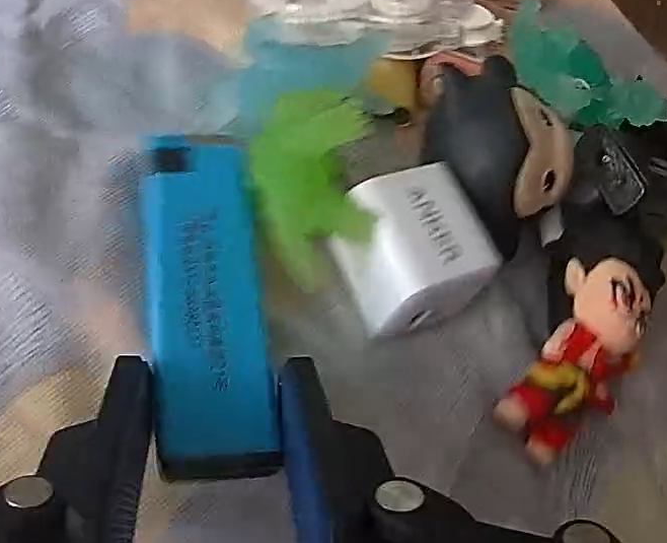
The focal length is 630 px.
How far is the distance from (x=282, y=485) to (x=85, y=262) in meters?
0.066

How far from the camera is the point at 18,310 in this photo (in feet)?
0.402

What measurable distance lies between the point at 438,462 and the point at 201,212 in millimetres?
77

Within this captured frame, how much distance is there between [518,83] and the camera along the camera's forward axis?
15.1cm

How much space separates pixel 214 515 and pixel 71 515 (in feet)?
0.152

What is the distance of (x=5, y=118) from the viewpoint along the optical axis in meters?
0.144

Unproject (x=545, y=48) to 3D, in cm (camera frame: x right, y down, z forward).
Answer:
(6.0, -5.8, 15.5)

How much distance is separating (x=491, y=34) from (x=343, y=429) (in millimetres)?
117

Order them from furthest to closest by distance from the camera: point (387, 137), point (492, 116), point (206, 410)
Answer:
point (387, 137), point (492, 116), point (206, 410)

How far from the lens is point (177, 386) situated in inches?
4.49

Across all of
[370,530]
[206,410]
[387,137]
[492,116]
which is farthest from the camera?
[387,137]

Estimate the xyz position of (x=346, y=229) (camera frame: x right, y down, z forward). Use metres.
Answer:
(0.003, -0.009, 0.129)

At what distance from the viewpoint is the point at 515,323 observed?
0.157 meters

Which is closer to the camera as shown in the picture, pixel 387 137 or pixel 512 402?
pixel 512 402

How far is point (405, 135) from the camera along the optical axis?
177 mm

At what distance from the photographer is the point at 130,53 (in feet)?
0.548

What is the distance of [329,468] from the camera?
9.0cm

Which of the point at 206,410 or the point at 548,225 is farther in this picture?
the point at 548,225

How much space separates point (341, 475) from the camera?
8.9 cm

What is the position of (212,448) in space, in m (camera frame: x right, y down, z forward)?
(-0.021, 0.033, 0.110)

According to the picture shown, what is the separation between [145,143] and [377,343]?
0.253 ft
